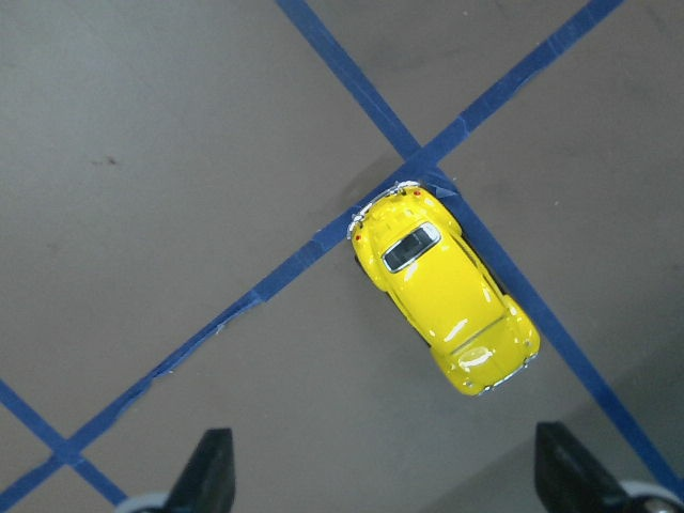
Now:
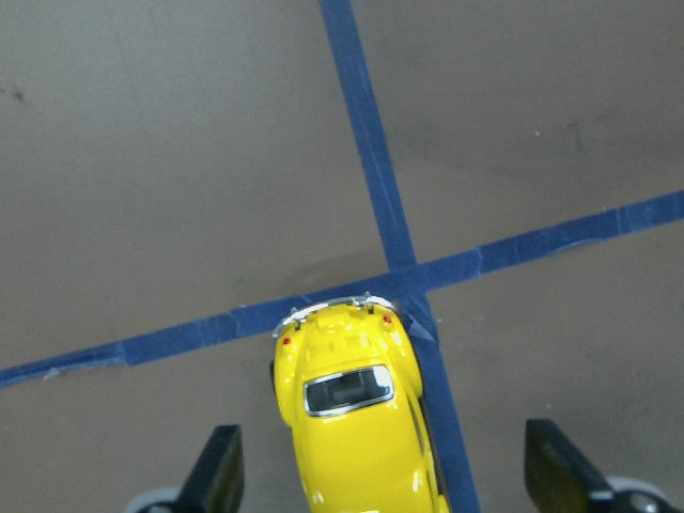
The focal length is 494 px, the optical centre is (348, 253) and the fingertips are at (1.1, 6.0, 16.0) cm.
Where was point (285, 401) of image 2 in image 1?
[375, 275]
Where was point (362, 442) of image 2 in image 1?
[433, 275]
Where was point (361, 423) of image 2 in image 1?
[427, 263]
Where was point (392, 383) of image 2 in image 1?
[437, 230]
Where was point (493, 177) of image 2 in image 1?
[448, 61]
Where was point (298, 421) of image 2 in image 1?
[388, 281]
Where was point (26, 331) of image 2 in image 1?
[190, 310]
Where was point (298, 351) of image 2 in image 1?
[368, 239]
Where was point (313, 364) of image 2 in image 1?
[382, 243]
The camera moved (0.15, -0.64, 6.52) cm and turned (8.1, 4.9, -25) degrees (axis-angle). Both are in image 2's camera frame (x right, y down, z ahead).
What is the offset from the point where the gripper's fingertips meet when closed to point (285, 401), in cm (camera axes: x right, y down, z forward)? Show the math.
Same point in image 1: (375, 275)
Lens distortion: small
Corrected for the turn = (375, 275) rotated by (-8.1, -4.9, 25) degrees = (307, 344)
Disparity in y = 344 − 401 = -57 px
Pixels from centre = 344 − 253 = 91 px
Depth = (focal length × move down − pixels from centre × move ahead) / disparity = (494 × (-0.64) − 91 × 6.52) / (-57) = (-316.16 − 593.32) / (-57) = -909.48 / (-57) = 16.0 cm
Right of the camera = (x − centre x) × depth / focal length = (285 − 348) × 16.0 / 494 = -2.0 cm
Down from the camera = (y − centre y) × depth / focal length = (401 − 253) × 16.0 / 494 = 4.8 cm
From the fingertips = (right, down, depth) − fingertips = (-2.0, 4.8, 16.0) − (1.1, 6.0, 16.0) = (-3.1, -1.2, 0.0) cm
Would the fingertips close on that exact spot? maybe
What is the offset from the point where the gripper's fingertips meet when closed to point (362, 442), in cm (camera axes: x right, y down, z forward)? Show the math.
Same point in image 1: (433, 275)
Lens distortion: small
Corrected for the turn = (433, 275) rotated by (-8.1, -4.9, 25) degrees = (360, 369)
Disparity in y = 369 − 442 = -73 px
Pixels from centre = 369 − 253 = 116 px
Depth = (focal length × move down − pixels from centre × move ahead) / disparity = (494 × (-0.64) − 116 × 6.52) / (-73) = (-316.16 − 756.32) / (-73) = -1072.48 / (-73) = 14.7 cm
Right of the camera = (x − centre x) × depth / focal length = (362 − 348) × 14.7 / 494 = 0.4 cm
Down from the camera = (y − centre y) × depth / focal length = (442 − 253) × 14.7 / 494 = 5.6 cm
From the fingertips = (right, down, depth) − fingertips = (0.4, 5.6, 14.7) − (1.1, 6.0, 16.0) = (-0.7, -0.4, -1.3) cm
Would the fingertips close on that exact spot? yes
